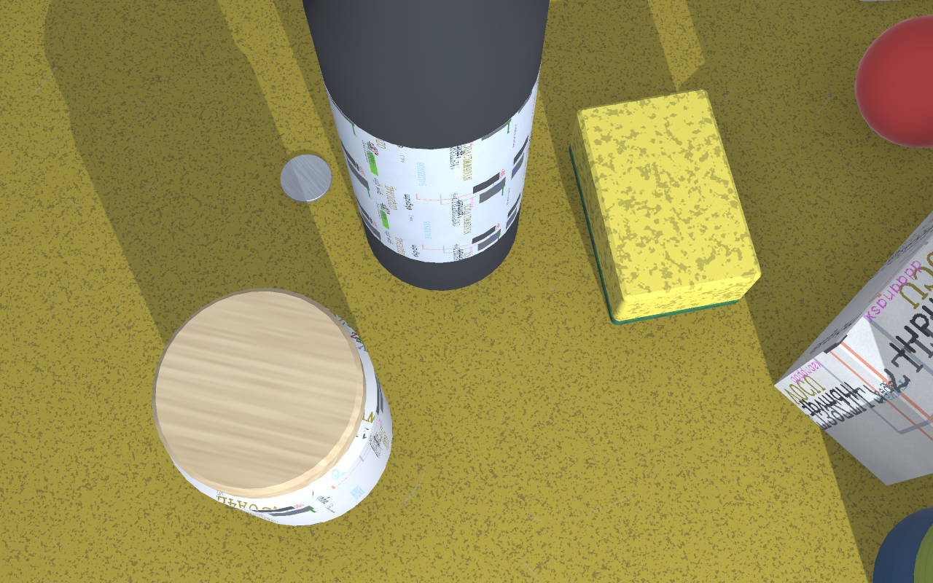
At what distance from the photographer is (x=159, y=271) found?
1.495 feet

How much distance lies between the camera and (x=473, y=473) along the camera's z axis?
426 millimetres

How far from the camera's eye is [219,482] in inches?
12.62

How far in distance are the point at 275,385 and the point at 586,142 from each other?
0.624 ft

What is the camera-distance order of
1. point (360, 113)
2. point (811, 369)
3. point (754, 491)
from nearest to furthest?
point (360, 113), point (811, 369), point (754, 491)

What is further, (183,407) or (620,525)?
(620,525)

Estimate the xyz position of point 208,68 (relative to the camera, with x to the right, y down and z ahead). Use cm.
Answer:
(-13.4, -11.6, 49.0)

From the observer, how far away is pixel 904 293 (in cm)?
37.0

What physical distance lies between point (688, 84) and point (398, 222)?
196 mm

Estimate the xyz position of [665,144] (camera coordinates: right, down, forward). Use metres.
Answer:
(0.091, -0.068, 0.433)

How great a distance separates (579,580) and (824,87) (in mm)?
279

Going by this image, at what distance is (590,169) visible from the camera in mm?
433

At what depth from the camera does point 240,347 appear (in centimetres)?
33.5

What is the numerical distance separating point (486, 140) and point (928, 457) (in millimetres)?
220

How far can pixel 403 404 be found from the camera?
43.6cm

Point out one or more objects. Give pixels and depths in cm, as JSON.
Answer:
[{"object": "jar", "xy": [272, 407], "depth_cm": 32.9}, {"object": "sponge", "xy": [661, 207], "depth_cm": 42.3}]

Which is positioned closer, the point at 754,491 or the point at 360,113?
the point at 360,113

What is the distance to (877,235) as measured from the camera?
0.462m
